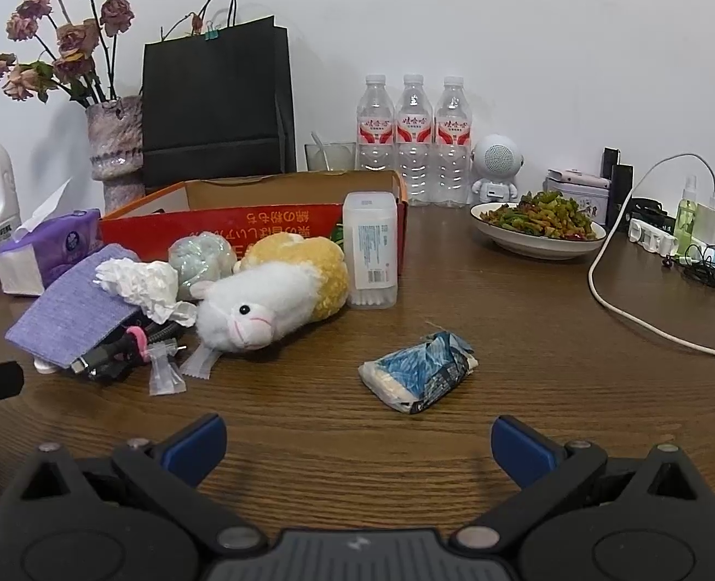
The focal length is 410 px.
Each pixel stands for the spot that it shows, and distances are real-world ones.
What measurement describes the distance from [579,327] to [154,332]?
12.93 inches

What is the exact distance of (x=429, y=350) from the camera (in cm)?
23.3

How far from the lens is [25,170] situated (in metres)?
0.762

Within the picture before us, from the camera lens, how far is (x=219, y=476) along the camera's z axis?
6.83 inches

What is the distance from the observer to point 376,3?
1.916 ft

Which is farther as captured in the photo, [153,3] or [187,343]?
[153,3]

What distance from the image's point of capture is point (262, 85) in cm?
55.9

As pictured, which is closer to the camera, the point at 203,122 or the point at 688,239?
the point at 688,239

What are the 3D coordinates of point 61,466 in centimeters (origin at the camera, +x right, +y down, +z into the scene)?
(-6.3, 3.6, 6.3)

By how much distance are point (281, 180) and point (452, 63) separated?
36.3 cm

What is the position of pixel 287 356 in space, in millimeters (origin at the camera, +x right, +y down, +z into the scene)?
(-47, 44, 269)

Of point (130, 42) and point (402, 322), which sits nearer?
point (402, 322)

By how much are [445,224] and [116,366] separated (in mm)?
457

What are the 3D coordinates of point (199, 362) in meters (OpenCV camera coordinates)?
(-0.105, 0.047, 0.253)

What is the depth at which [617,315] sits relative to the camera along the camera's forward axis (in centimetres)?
31.4

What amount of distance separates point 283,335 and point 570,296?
10.46 inches

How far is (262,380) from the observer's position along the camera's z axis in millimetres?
244

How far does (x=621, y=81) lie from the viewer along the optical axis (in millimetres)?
574

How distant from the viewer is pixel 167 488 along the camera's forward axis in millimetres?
65

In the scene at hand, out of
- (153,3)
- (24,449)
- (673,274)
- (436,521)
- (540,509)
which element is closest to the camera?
(540,509)

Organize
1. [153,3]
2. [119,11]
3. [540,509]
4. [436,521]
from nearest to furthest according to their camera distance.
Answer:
[540,509] → [436,521] → [119,11] → [153,3]

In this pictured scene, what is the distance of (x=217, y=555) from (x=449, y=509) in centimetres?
13.5

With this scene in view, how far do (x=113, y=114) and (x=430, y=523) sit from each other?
76.6 centimetres
